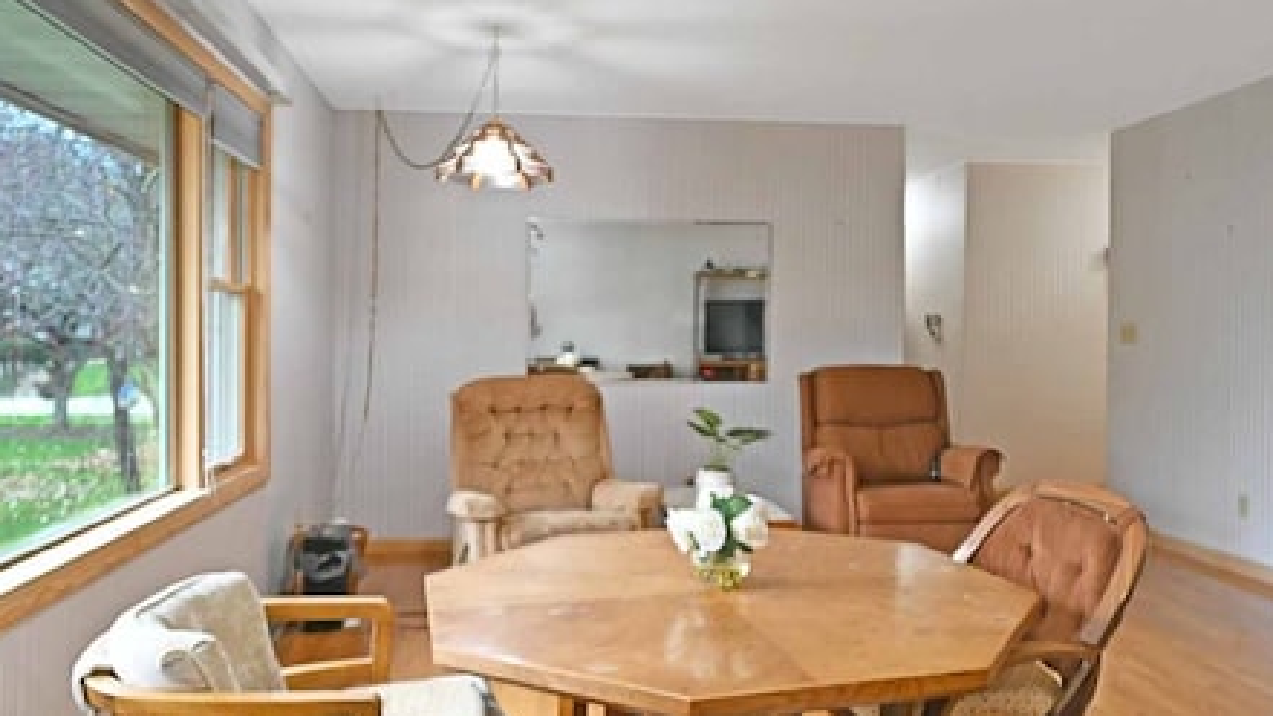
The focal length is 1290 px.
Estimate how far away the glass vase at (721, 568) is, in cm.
256.1
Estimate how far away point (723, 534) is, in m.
2.549
